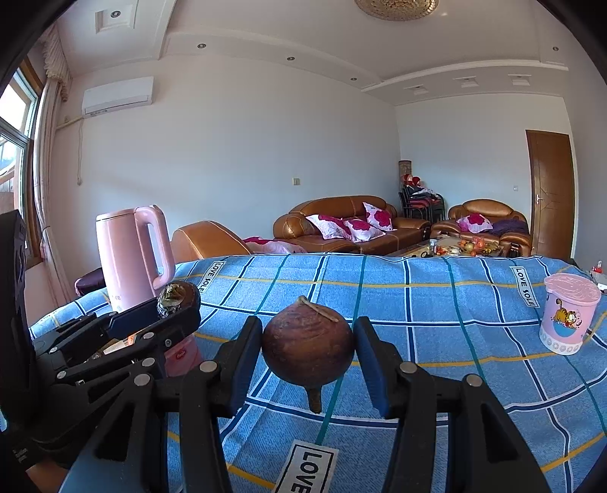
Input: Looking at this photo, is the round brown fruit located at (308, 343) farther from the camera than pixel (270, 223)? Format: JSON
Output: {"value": false}
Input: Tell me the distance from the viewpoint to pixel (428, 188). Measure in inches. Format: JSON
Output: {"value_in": 147.9}
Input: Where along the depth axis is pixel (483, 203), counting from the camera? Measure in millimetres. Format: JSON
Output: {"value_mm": 2769}
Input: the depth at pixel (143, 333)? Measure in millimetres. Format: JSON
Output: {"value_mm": 106}
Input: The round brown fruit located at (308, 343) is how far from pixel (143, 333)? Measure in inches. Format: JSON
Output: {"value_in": 3.8}
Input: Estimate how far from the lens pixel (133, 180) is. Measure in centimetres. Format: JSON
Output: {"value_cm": 169.8}
